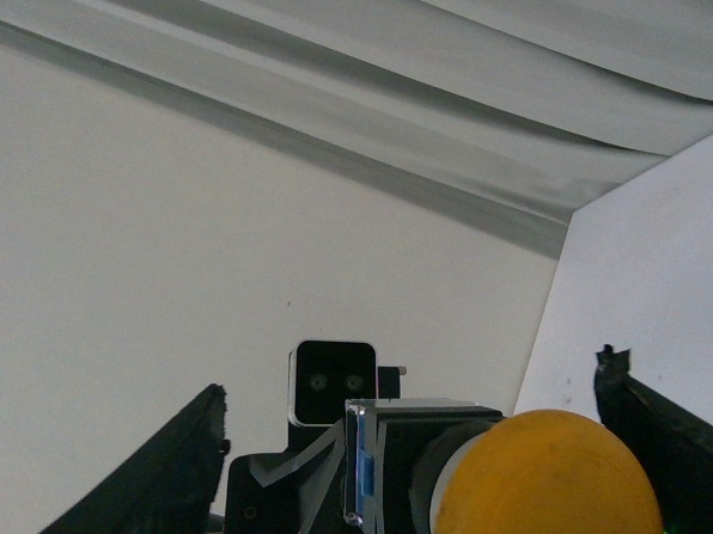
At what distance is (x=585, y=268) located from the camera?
73.8cm

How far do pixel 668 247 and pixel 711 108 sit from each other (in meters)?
0.15

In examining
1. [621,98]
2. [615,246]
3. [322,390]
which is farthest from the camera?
[615,246]

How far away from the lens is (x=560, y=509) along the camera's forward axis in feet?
0.22

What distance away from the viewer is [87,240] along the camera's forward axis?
2.745ft

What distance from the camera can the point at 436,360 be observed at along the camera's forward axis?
32.65 inches

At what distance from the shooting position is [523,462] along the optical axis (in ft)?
0.22

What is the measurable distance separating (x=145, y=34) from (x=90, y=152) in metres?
0.27

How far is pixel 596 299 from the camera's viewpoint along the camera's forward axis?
0.68 metres

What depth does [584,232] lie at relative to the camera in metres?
0.79

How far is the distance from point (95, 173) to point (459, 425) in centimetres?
91.3

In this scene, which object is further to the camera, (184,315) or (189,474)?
(184,315)

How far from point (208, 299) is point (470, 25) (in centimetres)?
59.4

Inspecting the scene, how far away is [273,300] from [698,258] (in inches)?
24.04

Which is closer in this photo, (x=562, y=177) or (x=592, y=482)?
(x=592, y=482)

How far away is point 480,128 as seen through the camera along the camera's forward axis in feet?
2.14

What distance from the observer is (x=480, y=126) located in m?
0.65

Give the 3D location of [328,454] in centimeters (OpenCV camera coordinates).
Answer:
(-0.9, 6.0, 15.1)

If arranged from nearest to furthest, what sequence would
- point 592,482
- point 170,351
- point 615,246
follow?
point 592,482, point 615,246, point 170,351

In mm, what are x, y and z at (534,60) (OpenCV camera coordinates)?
(184, -214, 496)

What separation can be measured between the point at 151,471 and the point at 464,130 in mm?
661

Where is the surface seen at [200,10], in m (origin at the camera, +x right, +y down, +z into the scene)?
(-0.193, -0.319, 0.592)

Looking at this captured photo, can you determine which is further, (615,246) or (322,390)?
(615,246)
